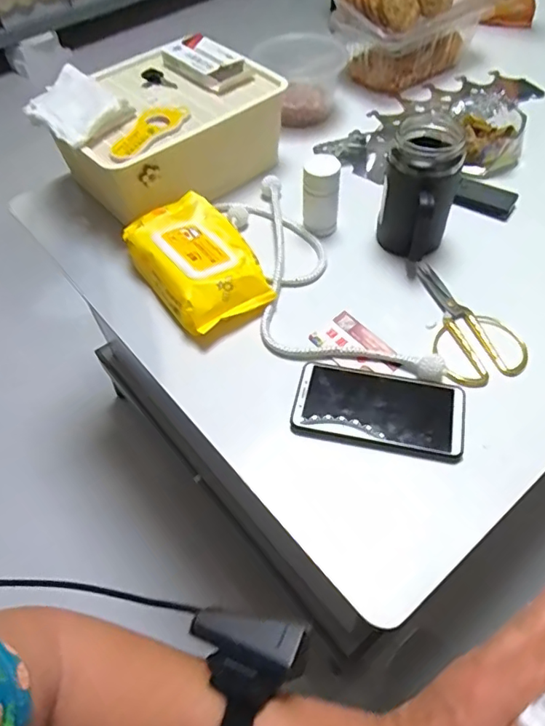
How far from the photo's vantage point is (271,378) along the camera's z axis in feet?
1.706

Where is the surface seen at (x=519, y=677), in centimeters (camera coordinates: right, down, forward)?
(13.5, 17.2, 28.4)

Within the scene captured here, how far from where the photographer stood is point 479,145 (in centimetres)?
66.1

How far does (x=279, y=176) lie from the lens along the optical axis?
71.7 cm

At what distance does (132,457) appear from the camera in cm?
125.6

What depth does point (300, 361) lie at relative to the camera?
0.523 m

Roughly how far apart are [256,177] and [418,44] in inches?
12.57

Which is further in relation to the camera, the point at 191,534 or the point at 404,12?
the point at 191,534

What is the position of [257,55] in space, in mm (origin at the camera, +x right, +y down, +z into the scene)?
(-23, -456, 773)

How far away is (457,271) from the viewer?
590 mm

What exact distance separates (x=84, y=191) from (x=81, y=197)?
0.011 m

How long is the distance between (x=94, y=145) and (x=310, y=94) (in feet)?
1.069

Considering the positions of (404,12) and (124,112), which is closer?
(124,112)

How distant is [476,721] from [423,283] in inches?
16.43

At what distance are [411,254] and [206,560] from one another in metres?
0.914

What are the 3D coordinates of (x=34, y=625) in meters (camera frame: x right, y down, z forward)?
(-0.140, 0.155, 0.310)

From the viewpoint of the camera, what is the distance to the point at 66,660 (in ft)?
0.984

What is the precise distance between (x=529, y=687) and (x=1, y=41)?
87.87 inches

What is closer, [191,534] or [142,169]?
[142,169]

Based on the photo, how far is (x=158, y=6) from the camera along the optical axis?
6.862 feet

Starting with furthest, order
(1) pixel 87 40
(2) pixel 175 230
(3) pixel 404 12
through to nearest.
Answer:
1. (1) pixel 87 40
2. (3) pixel 404 12
3. (2) pixel 175 230

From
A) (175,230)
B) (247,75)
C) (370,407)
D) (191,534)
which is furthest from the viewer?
(191,534)

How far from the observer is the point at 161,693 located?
0.990 feet
